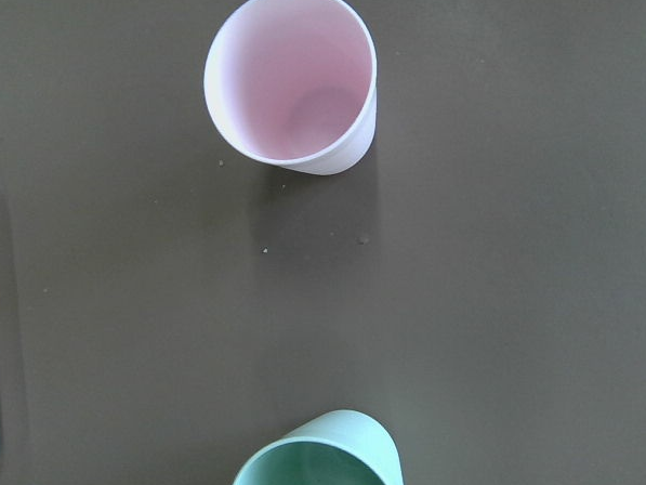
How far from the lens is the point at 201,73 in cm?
31.5

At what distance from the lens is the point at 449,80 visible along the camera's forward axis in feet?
0.92

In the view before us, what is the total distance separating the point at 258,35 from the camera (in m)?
0.24

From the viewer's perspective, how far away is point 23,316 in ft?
1.09

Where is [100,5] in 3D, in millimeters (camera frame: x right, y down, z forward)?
(-148, -157, 333)

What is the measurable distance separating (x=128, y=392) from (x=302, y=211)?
157mm

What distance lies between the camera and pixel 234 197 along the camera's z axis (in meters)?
0.30

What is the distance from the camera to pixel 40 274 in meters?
0.33

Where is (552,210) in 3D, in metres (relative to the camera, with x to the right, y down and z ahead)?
(0.122, -0.017, 0.265)

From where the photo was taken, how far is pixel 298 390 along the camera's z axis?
29.0 centimetres

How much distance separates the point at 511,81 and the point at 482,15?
0.04 metres

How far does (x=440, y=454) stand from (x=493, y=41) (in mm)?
228

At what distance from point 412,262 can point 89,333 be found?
0.21 metres

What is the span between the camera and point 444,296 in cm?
27.5

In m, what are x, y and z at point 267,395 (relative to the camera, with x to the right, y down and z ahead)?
(-0.032, 0.090, 0.294)

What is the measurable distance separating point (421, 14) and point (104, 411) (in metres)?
0.31

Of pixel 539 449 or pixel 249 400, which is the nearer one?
pixel 539 449

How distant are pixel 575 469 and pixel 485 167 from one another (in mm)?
165

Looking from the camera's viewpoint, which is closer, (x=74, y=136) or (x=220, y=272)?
(x=220, y=272)

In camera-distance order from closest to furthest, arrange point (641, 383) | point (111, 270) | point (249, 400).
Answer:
point (641, 383)
point (249, 400)
point (111, 270)

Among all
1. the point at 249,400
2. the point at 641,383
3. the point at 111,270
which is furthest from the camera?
the point at 111,270

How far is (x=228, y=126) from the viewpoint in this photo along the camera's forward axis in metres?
0.23
